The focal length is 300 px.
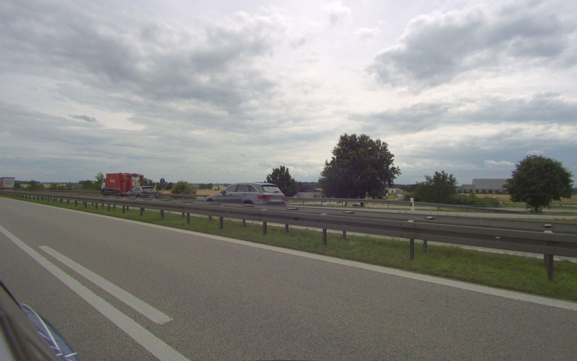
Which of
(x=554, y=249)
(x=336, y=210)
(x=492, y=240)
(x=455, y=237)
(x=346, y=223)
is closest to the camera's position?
(x=554, y=249)

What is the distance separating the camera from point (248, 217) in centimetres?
820

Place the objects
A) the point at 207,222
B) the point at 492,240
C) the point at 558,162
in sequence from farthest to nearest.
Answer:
1. the point at 558,162
2. the point at 207,222
3. the point at 492,240

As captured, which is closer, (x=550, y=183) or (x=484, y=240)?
(x=484, y=240)

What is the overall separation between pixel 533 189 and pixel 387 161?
18350 millimetres

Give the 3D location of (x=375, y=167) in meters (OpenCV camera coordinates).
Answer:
(12.11, -1.50, 39.56)

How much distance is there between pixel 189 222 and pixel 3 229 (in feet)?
20.0

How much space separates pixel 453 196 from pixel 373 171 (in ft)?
133

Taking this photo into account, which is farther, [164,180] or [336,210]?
[164,180]

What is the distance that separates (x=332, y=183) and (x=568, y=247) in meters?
36.9

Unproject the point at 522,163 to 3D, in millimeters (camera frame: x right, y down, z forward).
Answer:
(32227, -2115, 40497)

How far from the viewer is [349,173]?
3874 centimetres

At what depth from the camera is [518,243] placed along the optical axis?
4.34 meters

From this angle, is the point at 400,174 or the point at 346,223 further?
the point at 400,174

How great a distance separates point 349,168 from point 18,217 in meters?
32.0

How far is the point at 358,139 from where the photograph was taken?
41095 mm

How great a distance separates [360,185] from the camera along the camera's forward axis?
39.9 metres

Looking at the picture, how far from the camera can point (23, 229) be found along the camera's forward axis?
1048cm

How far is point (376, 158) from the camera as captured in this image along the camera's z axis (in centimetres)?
3992

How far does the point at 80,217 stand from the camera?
13.7 metres

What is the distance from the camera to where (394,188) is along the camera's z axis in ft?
137

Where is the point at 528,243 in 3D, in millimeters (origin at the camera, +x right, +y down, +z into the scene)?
(3497, 892, 4297)

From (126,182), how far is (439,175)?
2319 inches
